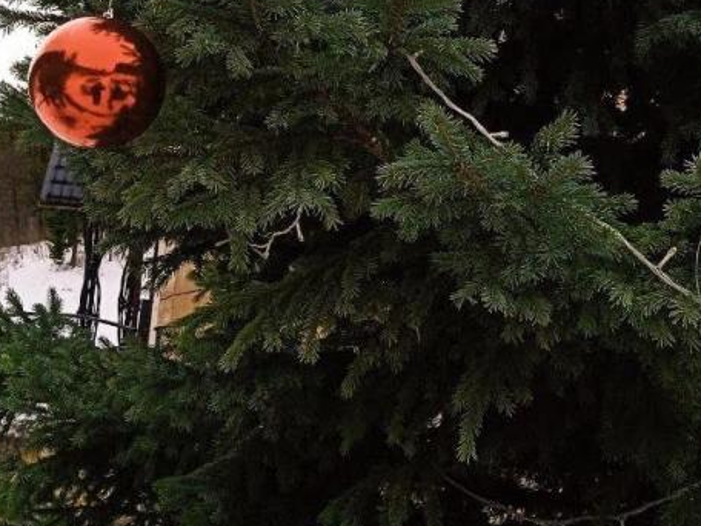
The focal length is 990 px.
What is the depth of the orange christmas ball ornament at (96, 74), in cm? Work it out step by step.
Endpoints: (27, 82), (165, 82)
Physical size: about 18.5 cm
Apparent size = 165 - 27 = 138 px
Depth = focal length * physical size / apparent size = 990 * 18.5 / 138 = 132.7 cm
